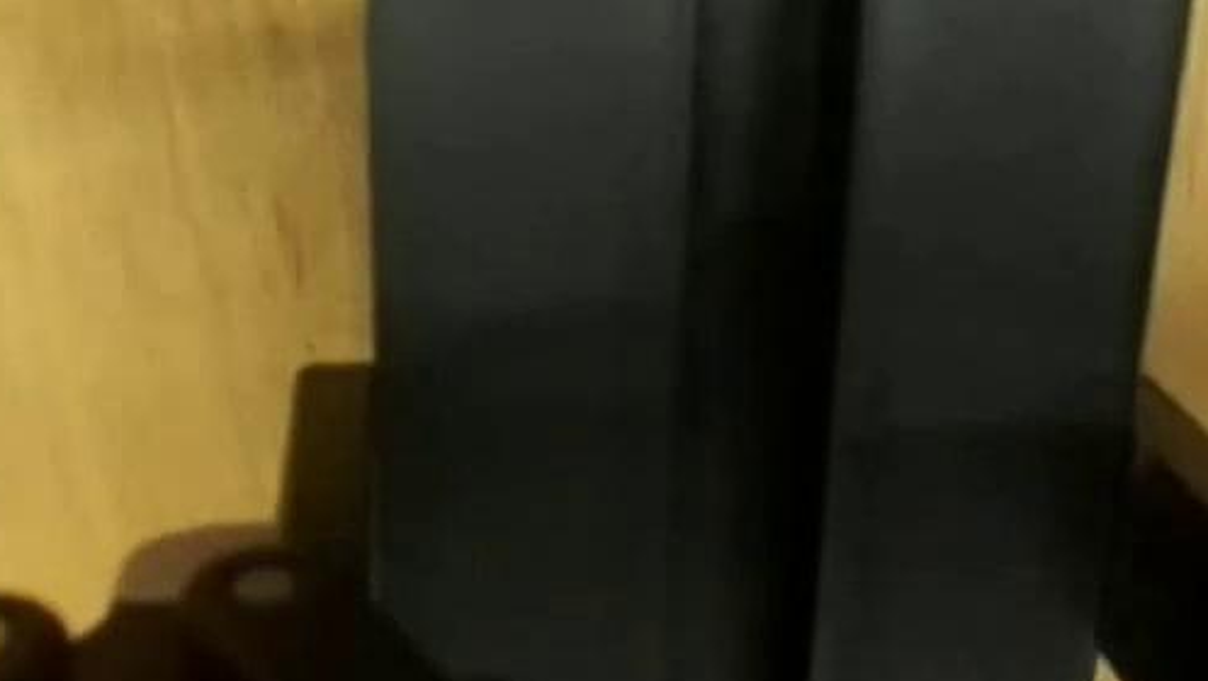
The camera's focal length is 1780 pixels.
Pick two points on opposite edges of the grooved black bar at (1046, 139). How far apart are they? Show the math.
Actual size: about 2.5 cm
Edge pixels: (856, 123), (1169, 150)
Apparent size = sqrt((1169 - 856)^2 + (150 - 123)^2) = 314 px
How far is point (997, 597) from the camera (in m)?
0.152
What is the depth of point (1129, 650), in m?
0.150
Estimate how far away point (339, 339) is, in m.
0.249
